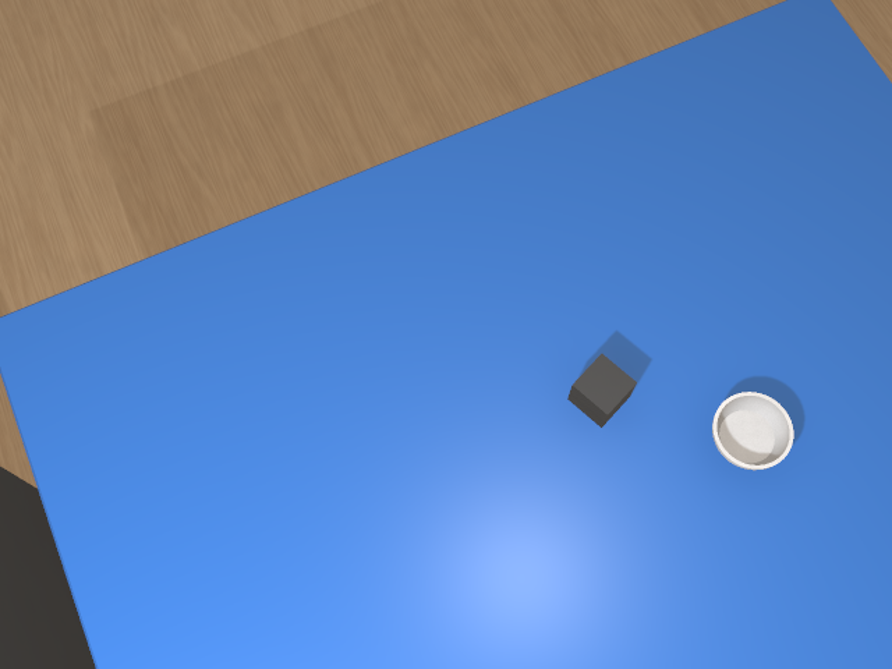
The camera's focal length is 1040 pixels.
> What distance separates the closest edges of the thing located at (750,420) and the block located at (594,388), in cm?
6.0 centimeters
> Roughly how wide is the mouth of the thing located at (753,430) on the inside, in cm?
5.1 centimeters
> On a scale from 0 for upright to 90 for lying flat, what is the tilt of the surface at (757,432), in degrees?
90 deg
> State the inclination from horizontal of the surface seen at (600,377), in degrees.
0 deg
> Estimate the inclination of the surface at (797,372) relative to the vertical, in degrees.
90 deg
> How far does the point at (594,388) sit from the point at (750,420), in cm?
12.1 centimeters
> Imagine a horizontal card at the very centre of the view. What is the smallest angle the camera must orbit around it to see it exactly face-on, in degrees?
21 deg
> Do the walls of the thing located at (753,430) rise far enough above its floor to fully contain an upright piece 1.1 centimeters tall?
Yes
